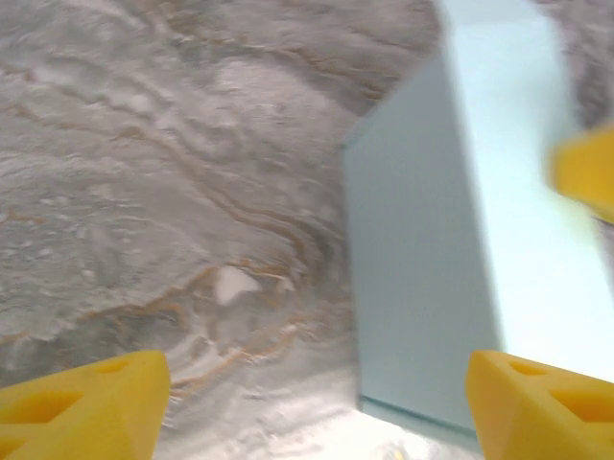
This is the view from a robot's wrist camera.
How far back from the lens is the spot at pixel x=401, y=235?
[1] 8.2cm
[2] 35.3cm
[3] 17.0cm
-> 3
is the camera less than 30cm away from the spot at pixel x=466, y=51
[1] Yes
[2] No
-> 1
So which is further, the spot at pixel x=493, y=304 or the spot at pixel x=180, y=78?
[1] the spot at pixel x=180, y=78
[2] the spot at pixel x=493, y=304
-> 1
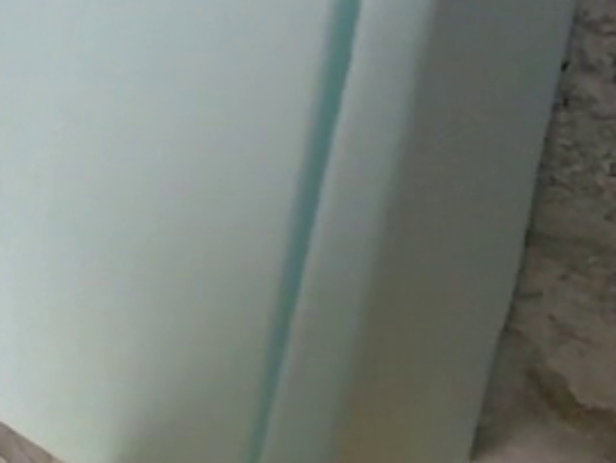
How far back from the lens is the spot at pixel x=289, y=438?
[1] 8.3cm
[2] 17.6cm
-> 1
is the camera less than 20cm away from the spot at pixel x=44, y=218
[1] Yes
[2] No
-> 1
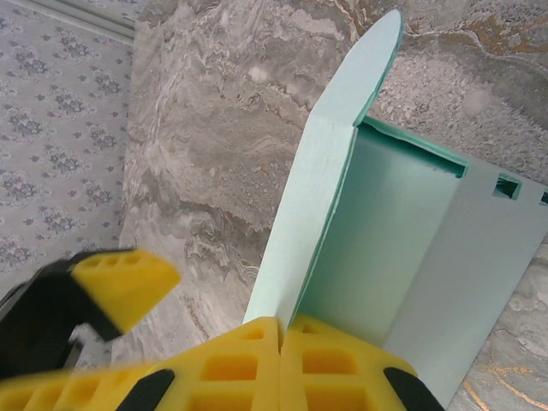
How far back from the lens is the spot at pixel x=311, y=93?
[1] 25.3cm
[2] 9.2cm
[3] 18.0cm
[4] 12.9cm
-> 1
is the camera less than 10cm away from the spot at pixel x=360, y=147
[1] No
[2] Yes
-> 2
